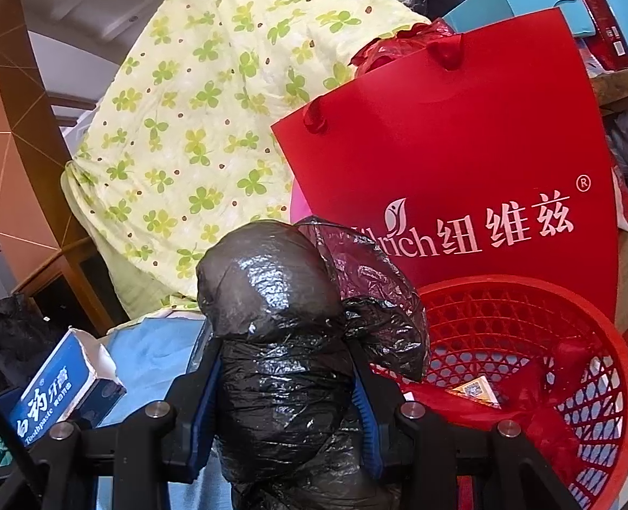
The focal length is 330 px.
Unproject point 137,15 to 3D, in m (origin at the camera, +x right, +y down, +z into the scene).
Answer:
(-1.746, -2.512, 2.391)

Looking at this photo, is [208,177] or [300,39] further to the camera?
[208,177]

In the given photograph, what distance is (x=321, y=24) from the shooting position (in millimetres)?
637

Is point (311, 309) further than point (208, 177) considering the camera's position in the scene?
No

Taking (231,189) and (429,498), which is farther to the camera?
(231,189)

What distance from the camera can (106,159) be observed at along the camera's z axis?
3.683 ft

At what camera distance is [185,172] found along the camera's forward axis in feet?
3.727

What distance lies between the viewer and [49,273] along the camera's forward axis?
1010 mm

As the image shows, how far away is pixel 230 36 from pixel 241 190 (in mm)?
555

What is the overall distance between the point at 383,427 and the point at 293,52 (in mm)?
841

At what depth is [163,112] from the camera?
3.579ft

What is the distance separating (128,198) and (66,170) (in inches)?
15.42

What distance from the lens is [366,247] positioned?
134 mm

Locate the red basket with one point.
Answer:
[546, 364]

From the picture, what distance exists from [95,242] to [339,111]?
1.309 m

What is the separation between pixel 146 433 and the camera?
5.9 cm

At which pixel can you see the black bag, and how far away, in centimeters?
[292, 380], 9.0 centimeters

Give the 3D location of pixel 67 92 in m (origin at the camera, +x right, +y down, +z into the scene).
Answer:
(-2.771, -1.908, 2.668)

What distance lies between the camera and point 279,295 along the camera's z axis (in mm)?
100
